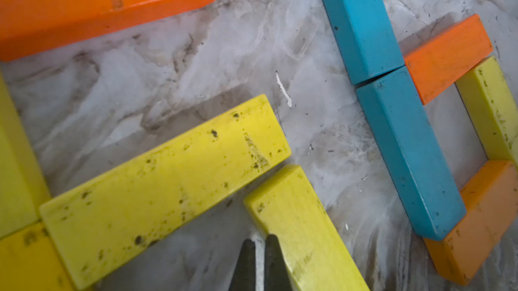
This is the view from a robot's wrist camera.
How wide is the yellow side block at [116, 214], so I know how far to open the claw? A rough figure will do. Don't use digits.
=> three centimetres
